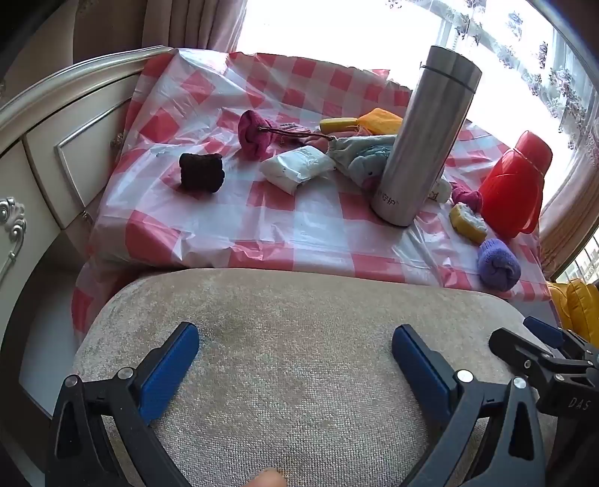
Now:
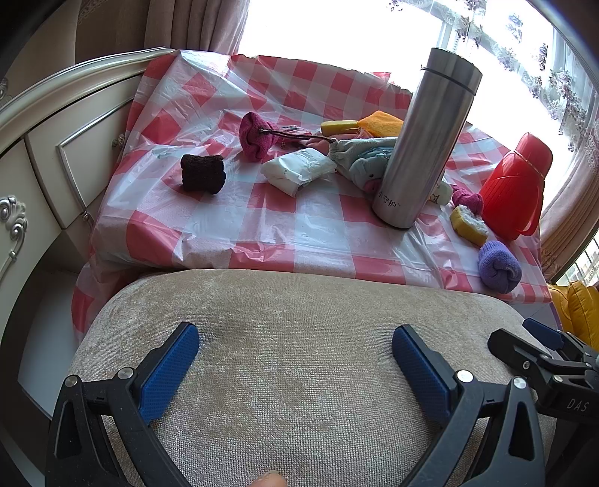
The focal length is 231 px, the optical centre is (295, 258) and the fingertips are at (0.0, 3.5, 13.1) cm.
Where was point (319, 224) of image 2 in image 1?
[318, 223]
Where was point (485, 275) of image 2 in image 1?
[484, 273]
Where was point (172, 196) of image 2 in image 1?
[171, 195]
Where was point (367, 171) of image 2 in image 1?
[366, 168]
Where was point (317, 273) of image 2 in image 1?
[316, 271]
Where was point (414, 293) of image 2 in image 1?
[413, 292]
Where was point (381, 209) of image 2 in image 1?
[380, 207]
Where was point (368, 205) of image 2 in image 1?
[367, 202]
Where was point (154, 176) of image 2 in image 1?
[153, 175]
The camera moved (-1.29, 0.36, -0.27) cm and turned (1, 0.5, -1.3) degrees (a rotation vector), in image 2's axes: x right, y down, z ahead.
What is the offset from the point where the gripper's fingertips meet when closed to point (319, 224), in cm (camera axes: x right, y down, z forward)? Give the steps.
Same point in image 1: (318, 223)
Lens distortion: too large to triangulate
Estimated depth ≈ 24.6 cm
Right of the camera = (x − centre x) × depth / focal length = (319 − 295) × 24.6 / 231 = 2.6 cm
Down from the camera = (y − centre y) × depth / focal length = (224 − 258) × 24.6 / 231 = -3.6 cm
Offset = (right, down, depth) − fingertips = (2.6, -3.6, 24.6) − (0.0, 3.5, 13.1) = (2.6, -7.1, 11.5) cm
Between the fingers? no
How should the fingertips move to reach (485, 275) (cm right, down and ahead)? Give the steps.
Same point in image 1: (484, 273)
Lens distortion: too large to triangulate
Estimated depth ≈ 21.8 cm
Right of the camera ≈ 24.0 cm
Down from the camera ≈ 2.2 cm
Offset = (right, down, depth) − fingertips = (24.0, 2.2, 21.8) − (0.0, 3.5, 13.1) = (24.0, -1.3, 8.7) cm
Between the fingers? no
